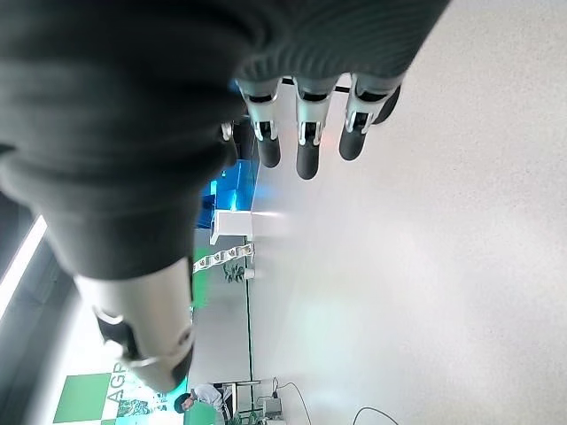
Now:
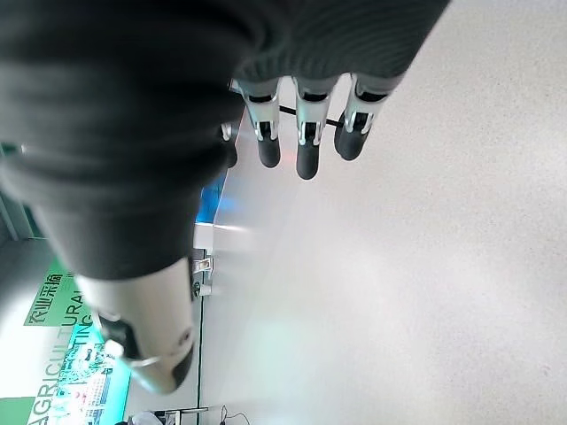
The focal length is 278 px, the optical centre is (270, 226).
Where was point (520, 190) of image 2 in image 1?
[555, 135]
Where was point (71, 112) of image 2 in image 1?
on the gripper
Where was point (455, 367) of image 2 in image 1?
[495, 320]
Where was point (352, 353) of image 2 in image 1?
[392, 317]
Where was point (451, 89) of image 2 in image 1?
[480, 39]
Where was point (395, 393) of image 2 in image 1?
[436, 350]
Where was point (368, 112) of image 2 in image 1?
on the gripper
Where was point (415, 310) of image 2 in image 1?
[453, 269]
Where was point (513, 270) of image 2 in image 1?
[550, 217]
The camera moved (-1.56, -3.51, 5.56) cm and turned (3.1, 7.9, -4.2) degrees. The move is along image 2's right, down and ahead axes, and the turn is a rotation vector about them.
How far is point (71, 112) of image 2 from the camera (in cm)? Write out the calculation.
In image 1: it moves with the camera, so can't triangulate
Estimated depth ≈ 4.9 cm
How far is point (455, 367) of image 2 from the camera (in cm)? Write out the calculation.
In image 1: (495, 320)
Lens distortion: small
Without the rotation = (495, 320) rotated by (-3.1, -7.9, 4.2) degrees = (434, 341)
Parallax in y = 341 - 367 = -26 px
Pixels from centre = 341 - 226 = 115 px
Depth = (focal length × move down - pixels from centre × move ahead) / parallax = (278 × (-3.51) - 115 × 5.56) / (-26) = (-975.78 - 639.4) / (-26) = -1615.18 / (-26) = 62.1 cm
